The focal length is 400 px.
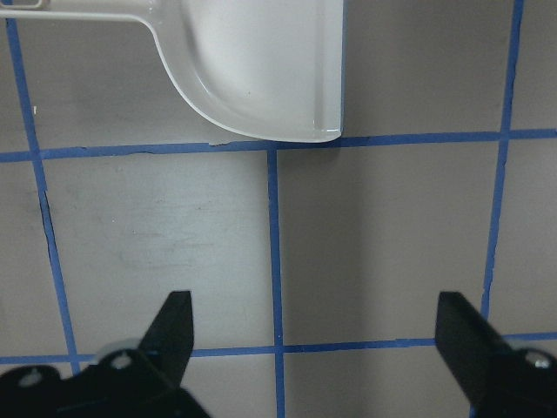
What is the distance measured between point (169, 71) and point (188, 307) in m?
0.26

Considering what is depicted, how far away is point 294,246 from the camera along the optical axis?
1.416ft

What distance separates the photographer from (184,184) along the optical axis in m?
0.42

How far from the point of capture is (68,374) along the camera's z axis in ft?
1.48

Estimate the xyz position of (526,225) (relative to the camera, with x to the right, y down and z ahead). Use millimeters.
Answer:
(264, 18, 433)

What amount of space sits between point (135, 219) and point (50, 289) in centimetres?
12.2

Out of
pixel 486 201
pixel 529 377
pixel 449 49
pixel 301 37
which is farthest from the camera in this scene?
pixel 486 201

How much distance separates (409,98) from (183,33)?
229 millimetres

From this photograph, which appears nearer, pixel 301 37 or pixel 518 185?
pixel 301 37

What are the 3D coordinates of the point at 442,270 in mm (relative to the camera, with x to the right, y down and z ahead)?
(175, 68, 440)

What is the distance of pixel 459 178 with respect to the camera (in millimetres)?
423

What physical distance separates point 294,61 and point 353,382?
1.160ft

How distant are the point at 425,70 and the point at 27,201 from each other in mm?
429

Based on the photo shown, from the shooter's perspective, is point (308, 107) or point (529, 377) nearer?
point (529, 377)

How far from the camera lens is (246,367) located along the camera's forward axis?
45.3 centimetres

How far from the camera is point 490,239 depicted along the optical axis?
0.43 meters

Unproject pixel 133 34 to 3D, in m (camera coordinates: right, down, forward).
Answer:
(-0.146, -0.170, 0.394)

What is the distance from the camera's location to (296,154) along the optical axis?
1.361 feet

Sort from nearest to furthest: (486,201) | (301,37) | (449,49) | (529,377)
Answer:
(529,377), (301,37), (449,49), (486,201)

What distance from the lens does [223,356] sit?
450mm

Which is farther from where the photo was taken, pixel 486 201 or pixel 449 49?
pixel 486 201

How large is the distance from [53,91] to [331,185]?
29.5 cm

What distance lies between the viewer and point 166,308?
12.6cm
